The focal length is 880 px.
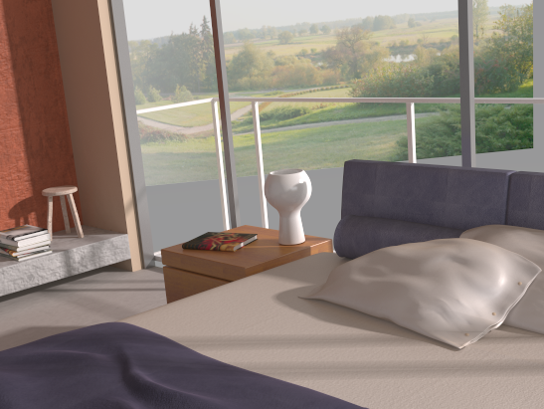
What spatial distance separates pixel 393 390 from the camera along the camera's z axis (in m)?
2.46

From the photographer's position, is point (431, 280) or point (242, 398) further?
point (431, 280)

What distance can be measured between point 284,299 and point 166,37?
64.6 ft

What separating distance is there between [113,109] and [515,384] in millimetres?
3988

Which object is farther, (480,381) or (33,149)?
(33,149)

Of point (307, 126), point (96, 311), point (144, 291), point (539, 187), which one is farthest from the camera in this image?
point (307, 126)

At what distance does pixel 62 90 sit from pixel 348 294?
3.72m

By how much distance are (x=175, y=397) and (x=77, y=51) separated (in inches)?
161

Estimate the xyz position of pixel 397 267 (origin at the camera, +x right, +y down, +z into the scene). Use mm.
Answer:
(440, 222, 3113)

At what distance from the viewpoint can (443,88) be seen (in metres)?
23.1

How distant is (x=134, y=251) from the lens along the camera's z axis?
6.07 meters

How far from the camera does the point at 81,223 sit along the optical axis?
6422 mm

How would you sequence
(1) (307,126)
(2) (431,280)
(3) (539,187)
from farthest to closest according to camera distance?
(1) (307,126) > (3) (539,187) > (2) (431,280)

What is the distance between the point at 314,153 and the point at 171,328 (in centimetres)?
2018

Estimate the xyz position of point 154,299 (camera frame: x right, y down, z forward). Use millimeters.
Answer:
(-726, 584, 5408)

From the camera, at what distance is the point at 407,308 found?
2.92m

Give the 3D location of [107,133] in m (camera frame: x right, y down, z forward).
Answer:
(-1.10, -0.47, 5.94)

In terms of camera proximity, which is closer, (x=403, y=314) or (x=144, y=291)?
(x=403, y=314)

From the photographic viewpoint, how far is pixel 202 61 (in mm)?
22505

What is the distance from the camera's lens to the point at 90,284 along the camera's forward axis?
5858mm

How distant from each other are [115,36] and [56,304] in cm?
178

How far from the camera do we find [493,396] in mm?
2372

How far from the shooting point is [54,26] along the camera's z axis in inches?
242
